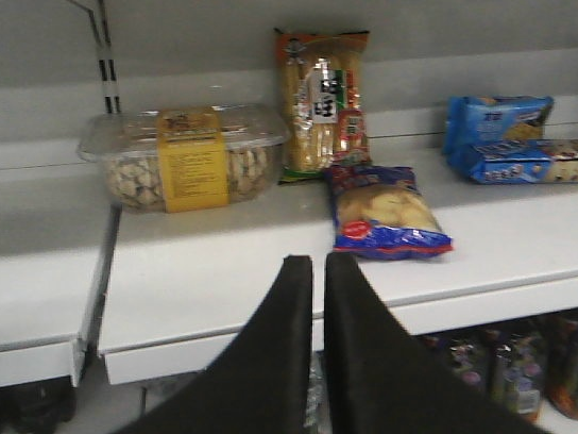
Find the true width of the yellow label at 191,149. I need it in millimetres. 72
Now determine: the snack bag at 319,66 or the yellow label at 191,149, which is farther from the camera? snack bag
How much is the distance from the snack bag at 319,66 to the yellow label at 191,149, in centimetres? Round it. 21
